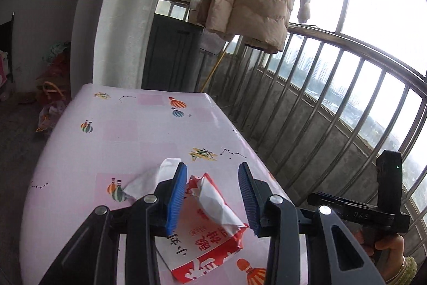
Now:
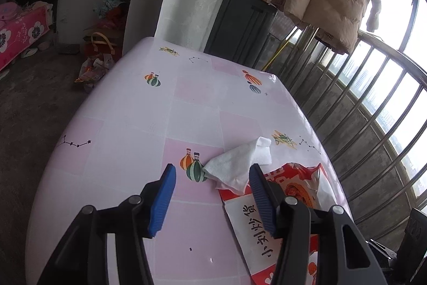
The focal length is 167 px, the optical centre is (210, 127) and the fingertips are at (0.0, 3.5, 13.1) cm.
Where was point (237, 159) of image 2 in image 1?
[147, 180]
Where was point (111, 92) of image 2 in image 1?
[58, 143]
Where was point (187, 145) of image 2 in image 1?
[112, 175]
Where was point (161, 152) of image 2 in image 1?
[94, 184]
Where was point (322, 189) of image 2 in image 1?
[205, 195]
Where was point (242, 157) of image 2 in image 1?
[151, 178]
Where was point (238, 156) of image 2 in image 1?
[147, 178]
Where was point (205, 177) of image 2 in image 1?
[125, 197]
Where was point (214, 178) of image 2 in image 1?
[131, 197]
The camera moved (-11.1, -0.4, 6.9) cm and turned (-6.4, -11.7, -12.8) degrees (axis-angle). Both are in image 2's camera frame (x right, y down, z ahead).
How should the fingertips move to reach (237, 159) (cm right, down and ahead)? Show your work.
Same point in image 1: (147, 180)
Lens distortion: too large to triangulate
Depth by eye ≈ 23.7 cm
Right of the camera ≈ 4.0 cm
Down from the camera ≈ 4.6 cm
Offset = (right, down, depth) - fingertips = (4.0, 4.6, 23.7) - (0.0, 3.5, 13.1) = (4.0, 1.1, 10.6) cm
Between the fingers? no
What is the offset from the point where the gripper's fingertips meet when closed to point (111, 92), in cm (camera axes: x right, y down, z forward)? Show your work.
Same point in image 1: (58, 143)
Lens distortion: too large to triangulate
Depth by eye ≈ 26.5 cm
Right of the camera ≈ -18.2 cm
Down from the camera ≈ -6.4 cm
Offset = (right, down, depth) - fingertips = (-18.2, -6.4, 26.5) - (0.0, 3.5, 13.1) = (-18.2, -9.9, 13.4) cm
Between the fingers? no
